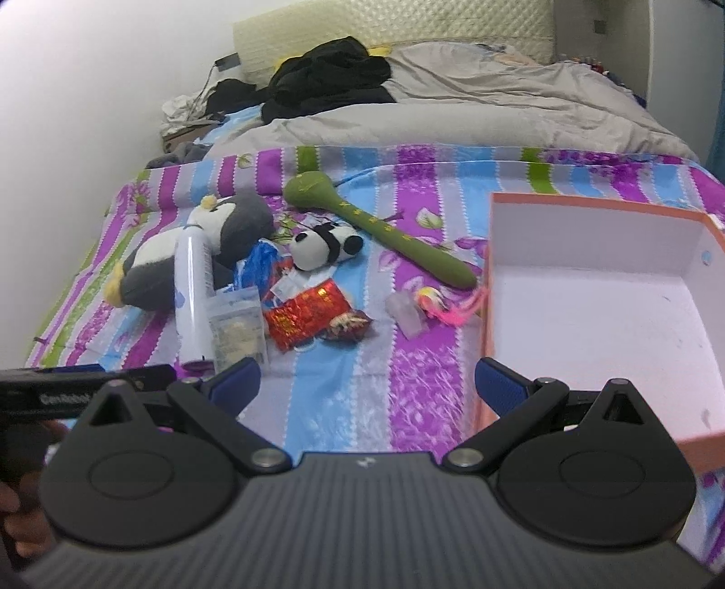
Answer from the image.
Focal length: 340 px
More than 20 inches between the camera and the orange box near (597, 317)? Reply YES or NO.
NO.
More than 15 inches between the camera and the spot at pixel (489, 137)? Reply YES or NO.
YES.
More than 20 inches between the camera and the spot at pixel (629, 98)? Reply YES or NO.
YES.
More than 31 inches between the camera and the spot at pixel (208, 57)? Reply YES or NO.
YES.
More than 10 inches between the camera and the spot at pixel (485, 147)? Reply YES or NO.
YES.
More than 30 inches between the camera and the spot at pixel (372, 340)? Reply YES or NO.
NO.
